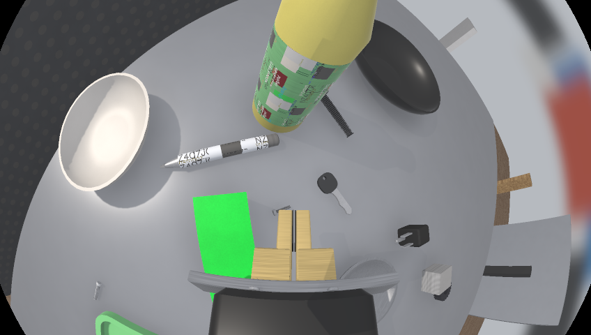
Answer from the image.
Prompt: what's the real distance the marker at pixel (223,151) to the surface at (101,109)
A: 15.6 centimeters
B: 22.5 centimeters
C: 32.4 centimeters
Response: A

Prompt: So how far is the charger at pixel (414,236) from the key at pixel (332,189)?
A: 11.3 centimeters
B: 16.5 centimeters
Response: A

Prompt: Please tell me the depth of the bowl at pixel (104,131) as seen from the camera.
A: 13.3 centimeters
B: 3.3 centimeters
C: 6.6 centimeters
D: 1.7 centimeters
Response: A

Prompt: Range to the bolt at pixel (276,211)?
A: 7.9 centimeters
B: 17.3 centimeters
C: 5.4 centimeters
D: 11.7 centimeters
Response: B

